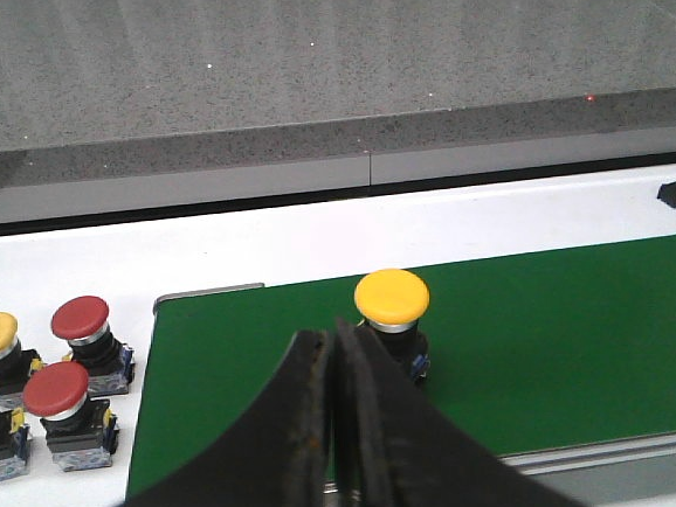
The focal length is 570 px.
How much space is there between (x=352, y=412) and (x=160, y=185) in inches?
20.27

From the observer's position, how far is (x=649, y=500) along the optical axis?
35.0 centimetres

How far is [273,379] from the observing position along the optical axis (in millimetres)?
96

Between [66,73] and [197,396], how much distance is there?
1.532 feet

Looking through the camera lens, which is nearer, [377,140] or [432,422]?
[432,422]

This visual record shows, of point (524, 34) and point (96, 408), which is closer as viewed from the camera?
point (96, 408)

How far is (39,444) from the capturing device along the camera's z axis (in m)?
0.403

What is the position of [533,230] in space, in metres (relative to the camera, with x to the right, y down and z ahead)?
(0.185, -0.022, 0.545)

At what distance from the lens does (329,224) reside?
1.872ft

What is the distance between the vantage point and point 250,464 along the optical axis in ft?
0.224

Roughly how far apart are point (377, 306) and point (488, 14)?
0.542 metres

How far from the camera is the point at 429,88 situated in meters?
0.566

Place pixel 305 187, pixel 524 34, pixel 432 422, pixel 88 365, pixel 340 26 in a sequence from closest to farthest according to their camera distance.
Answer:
pixel 432 422
pixel 88 365
pixel 305 187
pixel 524 34
pixel 340 26

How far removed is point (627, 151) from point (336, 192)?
1.004ft

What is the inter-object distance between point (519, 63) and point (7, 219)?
55.0cm

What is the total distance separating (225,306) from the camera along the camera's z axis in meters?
0.399

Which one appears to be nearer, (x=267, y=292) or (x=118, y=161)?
(x=267, y=292)

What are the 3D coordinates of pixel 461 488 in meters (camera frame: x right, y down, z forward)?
(0.013, 0.026, 0.064)

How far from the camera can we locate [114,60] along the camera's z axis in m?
0.661

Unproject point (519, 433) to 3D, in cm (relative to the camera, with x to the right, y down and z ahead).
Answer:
(9.8, 9.8, 31.7)

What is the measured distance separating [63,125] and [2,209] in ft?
0.362

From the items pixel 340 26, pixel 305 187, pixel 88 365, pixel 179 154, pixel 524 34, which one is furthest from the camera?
pixel 340 26

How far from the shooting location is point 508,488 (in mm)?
65
